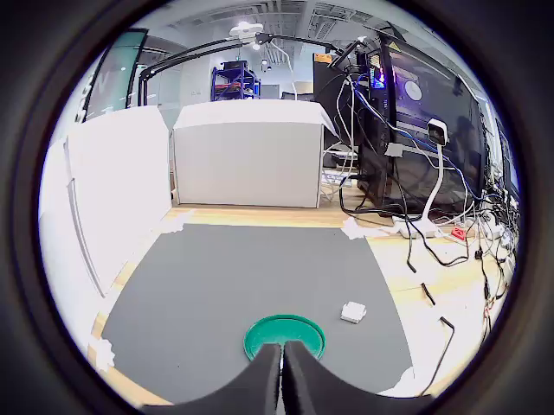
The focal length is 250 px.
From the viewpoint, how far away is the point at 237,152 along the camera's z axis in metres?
0.504

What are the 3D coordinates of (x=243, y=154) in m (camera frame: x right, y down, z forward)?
(-0.076, -0.127, 0.506)

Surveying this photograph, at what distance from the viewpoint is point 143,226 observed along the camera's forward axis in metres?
0.409

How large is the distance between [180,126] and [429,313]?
23.85 inches

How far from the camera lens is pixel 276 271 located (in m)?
0.349

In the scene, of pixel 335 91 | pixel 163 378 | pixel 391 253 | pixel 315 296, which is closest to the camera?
pixel 163 378

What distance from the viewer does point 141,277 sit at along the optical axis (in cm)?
30.8

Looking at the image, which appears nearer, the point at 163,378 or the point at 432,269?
the point at 163,378

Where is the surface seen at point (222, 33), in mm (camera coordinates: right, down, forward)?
(-1135, -3584, 3090)

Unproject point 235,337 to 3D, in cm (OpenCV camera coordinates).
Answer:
(-4.9, 13.6, 23.2)

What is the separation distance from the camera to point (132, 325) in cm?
21.3

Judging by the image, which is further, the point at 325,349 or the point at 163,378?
the point at 325,349

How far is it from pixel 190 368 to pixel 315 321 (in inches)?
6.34

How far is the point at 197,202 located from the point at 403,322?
510mm

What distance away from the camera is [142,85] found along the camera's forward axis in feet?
1.453

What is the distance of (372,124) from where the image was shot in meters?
0.507

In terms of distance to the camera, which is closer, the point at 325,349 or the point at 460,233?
the point at 325,349

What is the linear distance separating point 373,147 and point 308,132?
17.0 centimetres

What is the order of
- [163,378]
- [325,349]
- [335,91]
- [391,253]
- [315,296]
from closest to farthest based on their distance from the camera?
[163,378] < [325,349] < [315,296] < [391,253] < [335,91]

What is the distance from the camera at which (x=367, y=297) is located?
28.8 centimetres

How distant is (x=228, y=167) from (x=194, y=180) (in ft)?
0.304

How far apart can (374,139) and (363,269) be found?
322mm

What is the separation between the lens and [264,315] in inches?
10.55
